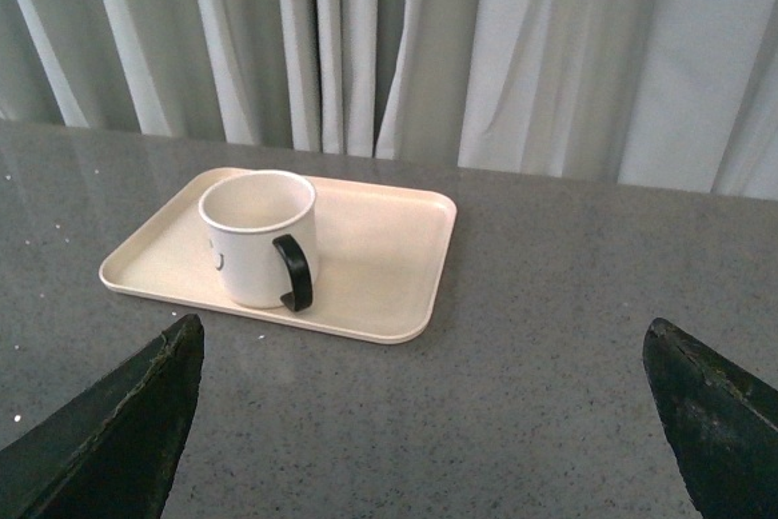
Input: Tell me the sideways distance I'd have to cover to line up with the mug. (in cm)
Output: left by 12.0 centimeters
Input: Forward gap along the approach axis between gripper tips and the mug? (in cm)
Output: 33.4 centimeters
